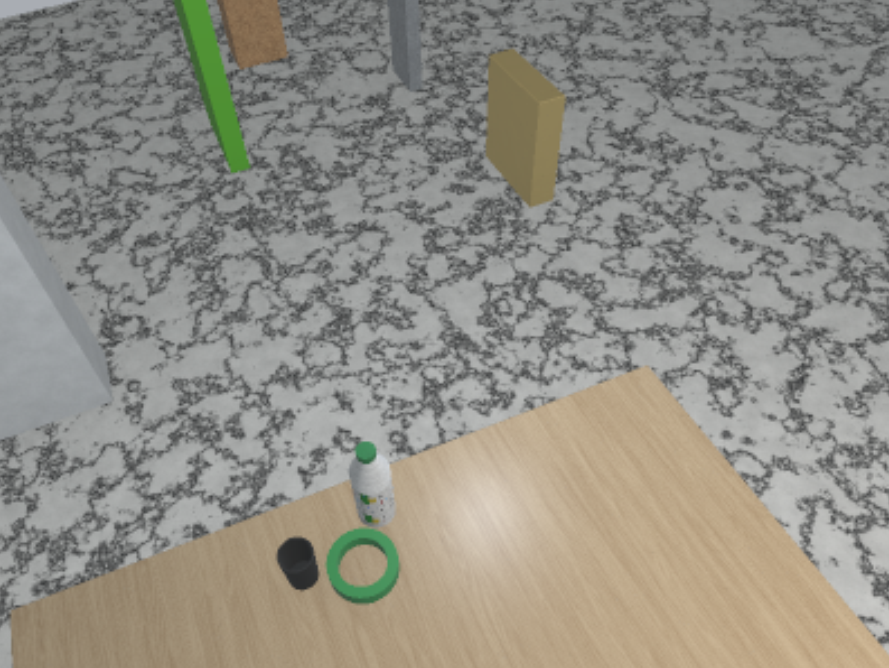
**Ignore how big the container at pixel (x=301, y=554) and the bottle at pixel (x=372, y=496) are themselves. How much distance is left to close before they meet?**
3.7 in

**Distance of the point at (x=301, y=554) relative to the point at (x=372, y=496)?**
5.9 in

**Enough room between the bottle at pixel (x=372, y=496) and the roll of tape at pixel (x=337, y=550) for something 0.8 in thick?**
no

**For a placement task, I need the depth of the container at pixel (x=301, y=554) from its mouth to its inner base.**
2.8 in

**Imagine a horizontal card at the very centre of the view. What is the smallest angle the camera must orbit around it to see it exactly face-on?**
41°

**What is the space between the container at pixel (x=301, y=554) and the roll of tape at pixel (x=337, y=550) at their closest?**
0.5 in

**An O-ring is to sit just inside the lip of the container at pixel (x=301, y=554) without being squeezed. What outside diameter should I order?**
1.9 in

